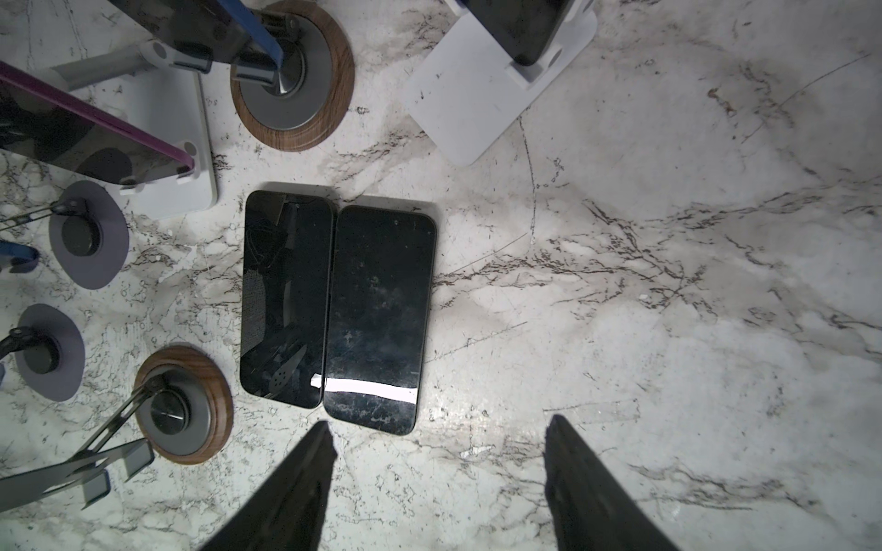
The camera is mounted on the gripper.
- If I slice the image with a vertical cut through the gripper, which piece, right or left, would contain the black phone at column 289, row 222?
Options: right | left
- left
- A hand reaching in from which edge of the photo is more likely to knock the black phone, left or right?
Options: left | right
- left
